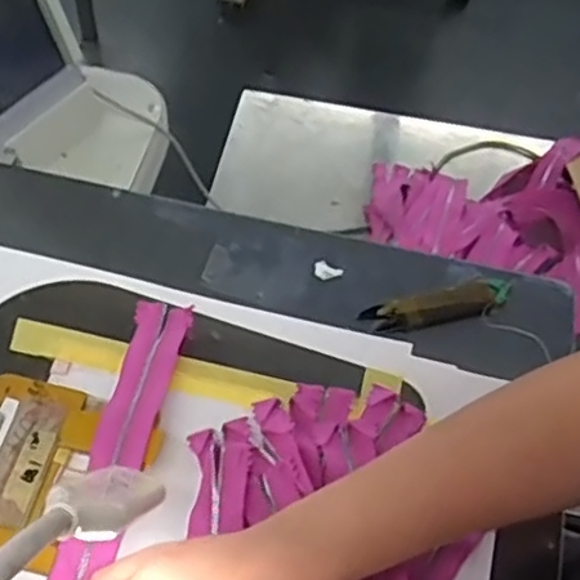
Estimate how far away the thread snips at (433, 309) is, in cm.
54.0
